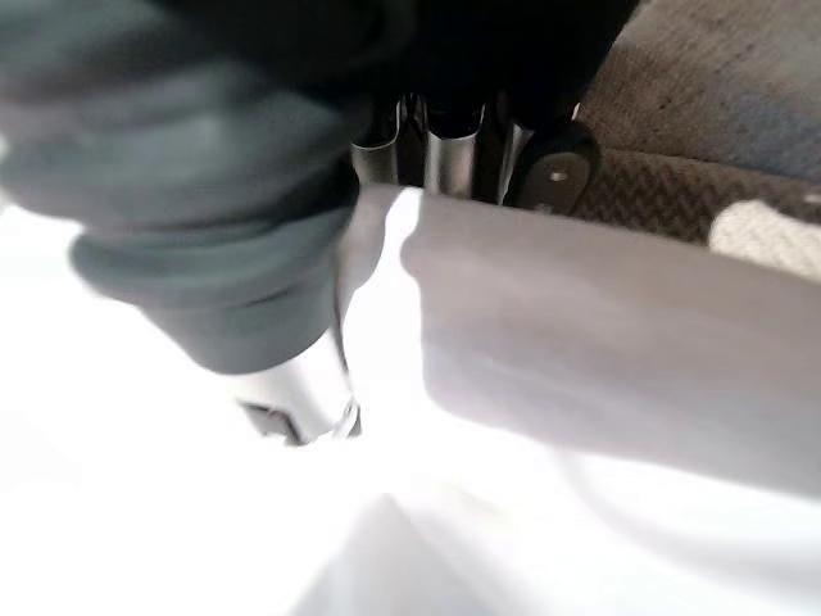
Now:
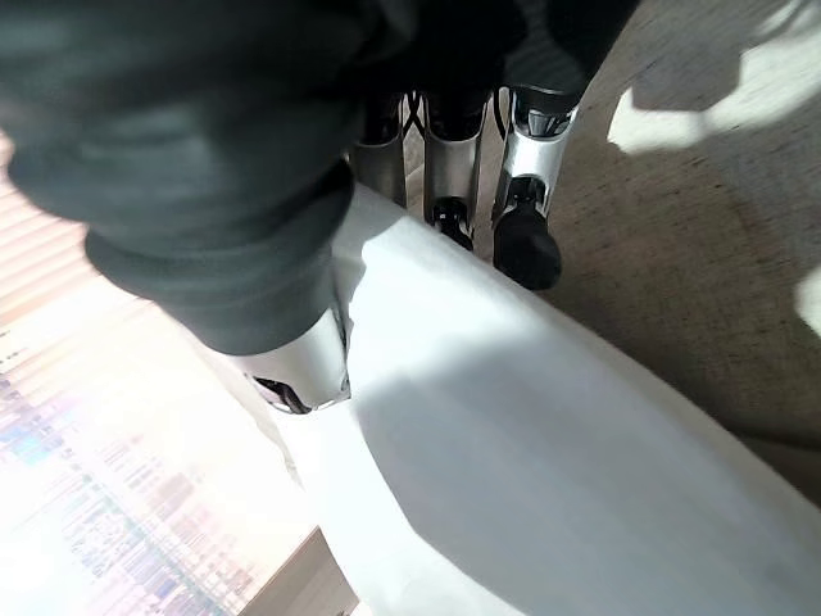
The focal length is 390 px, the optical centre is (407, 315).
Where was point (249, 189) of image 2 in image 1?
on the gripper
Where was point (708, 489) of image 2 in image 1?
out of view
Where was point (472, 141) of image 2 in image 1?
on the gripper
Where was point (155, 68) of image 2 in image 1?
on the gripper
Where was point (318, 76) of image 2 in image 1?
on the gripper
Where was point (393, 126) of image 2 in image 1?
on the gripper
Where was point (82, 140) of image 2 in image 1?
on the gripper
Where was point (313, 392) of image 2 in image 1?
on the gripper
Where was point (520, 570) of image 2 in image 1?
out of view
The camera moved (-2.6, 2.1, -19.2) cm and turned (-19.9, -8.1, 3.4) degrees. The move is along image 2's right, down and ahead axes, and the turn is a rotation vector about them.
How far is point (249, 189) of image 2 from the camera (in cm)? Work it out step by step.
In image 1: it moves with the camera, so can't triangulate
Depth by eye ≈ 5.6 cm
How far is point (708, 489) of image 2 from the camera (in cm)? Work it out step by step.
In image 1: out of view, so can't triangulate
Depth by eye ≈ 9.3 cm
